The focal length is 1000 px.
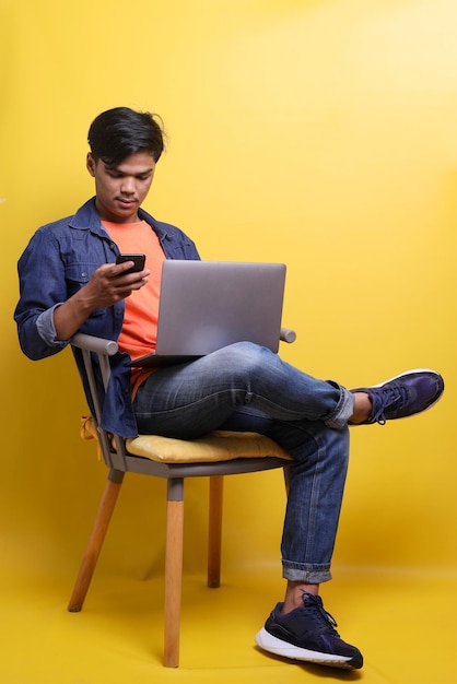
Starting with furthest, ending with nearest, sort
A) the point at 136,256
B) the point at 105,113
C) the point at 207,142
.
the point at 207,142
the point at 105,113
the point at 136,256

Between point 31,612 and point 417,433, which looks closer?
point 31,612

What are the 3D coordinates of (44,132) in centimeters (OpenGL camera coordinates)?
(-52, 59, -282)

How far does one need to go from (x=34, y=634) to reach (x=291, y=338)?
0.92m

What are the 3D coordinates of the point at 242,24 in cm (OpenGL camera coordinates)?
(4, 91, -287)

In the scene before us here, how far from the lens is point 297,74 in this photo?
2902 mm

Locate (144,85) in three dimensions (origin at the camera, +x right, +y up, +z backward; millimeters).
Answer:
(-238, 731, -2855)

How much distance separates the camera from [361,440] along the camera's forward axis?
2.93 metres

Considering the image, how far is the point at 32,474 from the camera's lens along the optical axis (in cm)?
287

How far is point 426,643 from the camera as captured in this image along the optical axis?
7.53 ft

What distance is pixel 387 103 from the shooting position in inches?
114

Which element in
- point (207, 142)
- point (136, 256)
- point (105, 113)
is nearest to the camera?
point (136, 256)

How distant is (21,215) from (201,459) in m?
1.07

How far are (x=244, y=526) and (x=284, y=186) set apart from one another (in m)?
1.00

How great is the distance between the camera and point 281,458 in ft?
7.45

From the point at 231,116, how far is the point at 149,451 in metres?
1.19

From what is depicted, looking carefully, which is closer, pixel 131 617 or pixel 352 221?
pixel 131 617

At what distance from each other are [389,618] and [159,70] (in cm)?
162

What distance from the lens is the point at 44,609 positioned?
2506 millimetres

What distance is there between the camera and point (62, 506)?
288 centimetres

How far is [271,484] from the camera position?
9.65 ft

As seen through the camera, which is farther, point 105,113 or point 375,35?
point 375,35

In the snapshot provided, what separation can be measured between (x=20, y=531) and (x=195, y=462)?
93 cm
